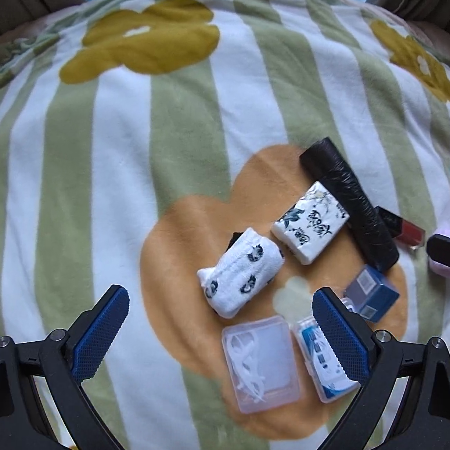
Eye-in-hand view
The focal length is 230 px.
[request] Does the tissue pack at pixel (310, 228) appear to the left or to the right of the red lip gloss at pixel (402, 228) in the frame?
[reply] left
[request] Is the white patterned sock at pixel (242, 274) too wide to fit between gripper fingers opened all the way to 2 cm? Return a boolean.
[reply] true
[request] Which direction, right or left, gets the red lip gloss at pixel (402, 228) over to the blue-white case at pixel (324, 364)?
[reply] left
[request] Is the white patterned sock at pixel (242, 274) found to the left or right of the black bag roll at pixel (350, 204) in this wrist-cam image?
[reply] left
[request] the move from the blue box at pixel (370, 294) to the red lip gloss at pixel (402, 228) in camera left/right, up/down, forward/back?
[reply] right by 7.1 cm, up by 5.6 cm, forward by 3.4 cm
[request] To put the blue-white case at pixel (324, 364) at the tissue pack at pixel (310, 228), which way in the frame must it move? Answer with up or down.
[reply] up
